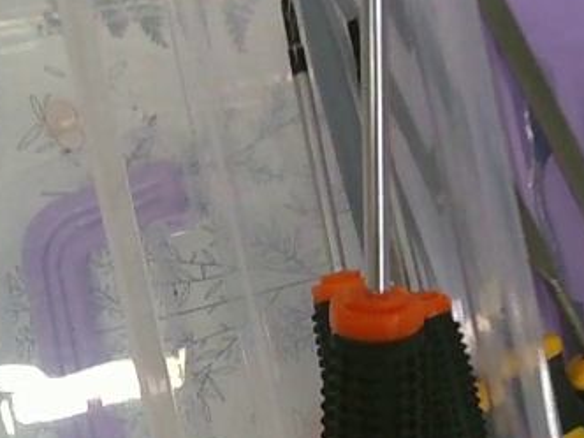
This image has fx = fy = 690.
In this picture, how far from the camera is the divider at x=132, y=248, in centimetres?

23.2 cm

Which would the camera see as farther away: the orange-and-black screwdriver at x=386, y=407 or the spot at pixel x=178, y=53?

the spot at pixel x=178, y=53

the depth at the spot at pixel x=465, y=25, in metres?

0.163 m

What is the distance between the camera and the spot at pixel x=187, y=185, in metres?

0.234 m

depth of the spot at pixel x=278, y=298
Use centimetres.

23.3 cm

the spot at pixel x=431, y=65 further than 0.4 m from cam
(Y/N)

N

